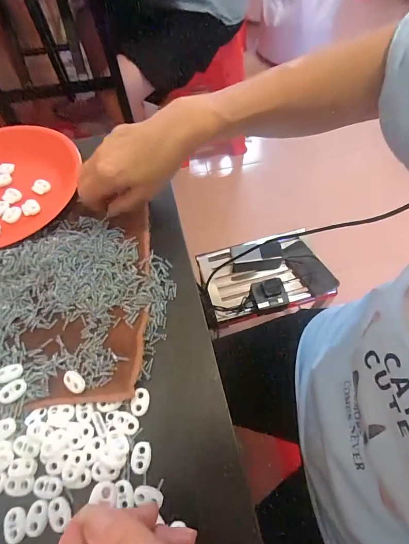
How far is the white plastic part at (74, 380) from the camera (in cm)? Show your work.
Endpoints: (74, 370), (74, 394)
True size ≈ 2.0 cm
Size in the image = 394 - 370 = 24 px
Focal length ≈ 320 px
Depth = focal length * true size / size in the image = 320 * 2.0 / 24 = 26.7 cm
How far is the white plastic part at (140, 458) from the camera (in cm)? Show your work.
Endpoints: (143, 441), (138, 475)
True size ≈ 2.7 cm
Size in the image = sqrt((143 - 138)^2 + (475 - 441)^2) = 34 px
Depth = focal length * true size / size in the image = 320 * 2.7 / 34 = 25.4 cm
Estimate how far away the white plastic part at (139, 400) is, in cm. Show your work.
Endpoints: (144, 388), (136, 416)
True size ≈ 2.6 cm
Size in the image = sqrt((144 - 136)^2 + (416 - 388)^2) = 29 px
Depth = focal length * true size / size in the image = 320 * 2.6 / 29 = 28.7 cm
